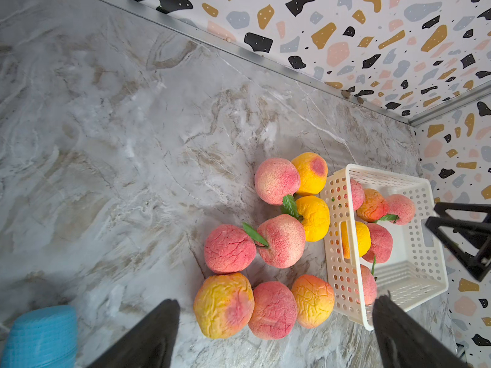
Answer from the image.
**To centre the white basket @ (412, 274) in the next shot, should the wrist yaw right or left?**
right

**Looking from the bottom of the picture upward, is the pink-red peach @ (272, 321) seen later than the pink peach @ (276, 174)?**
no

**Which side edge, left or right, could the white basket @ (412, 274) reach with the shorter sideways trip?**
right

